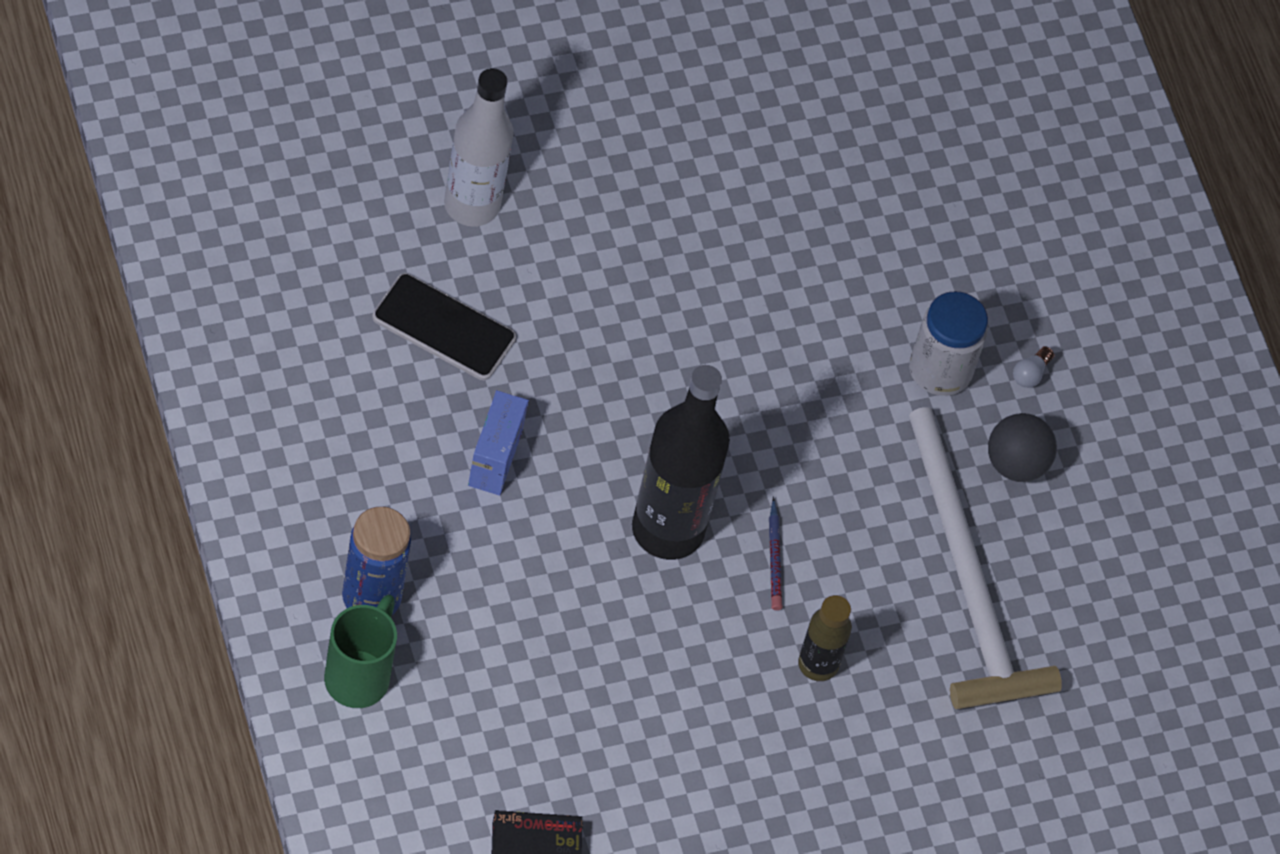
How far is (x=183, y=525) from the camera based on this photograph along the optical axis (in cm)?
620.5

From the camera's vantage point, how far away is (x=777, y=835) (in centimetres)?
506.0

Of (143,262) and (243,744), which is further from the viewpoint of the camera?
(243,744)

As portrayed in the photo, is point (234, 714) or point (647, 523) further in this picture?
point (234, 714)

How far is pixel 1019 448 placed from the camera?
17.196 feet

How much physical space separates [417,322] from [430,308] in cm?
2.2

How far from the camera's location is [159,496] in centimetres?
622.1

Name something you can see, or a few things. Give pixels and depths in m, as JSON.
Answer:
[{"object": "phone", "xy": [444, 326], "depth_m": 5.299}, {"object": "jar", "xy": [949, 343], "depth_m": 5.248}]

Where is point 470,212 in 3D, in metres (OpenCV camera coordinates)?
(-0.177, -0.224, 5.351)

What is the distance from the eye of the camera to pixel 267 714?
506.0 centimetres

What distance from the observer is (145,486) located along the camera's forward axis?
6225 millimetres

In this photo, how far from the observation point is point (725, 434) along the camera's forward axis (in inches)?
198.84

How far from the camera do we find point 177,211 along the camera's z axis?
5.340m

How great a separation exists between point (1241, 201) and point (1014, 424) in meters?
1.461

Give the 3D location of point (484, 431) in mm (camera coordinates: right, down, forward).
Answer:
(-157, 5, 5173)

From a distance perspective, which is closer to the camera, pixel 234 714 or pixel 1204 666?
pixel 1204 666

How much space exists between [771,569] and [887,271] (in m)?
0.394

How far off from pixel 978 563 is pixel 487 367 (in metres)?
0.545
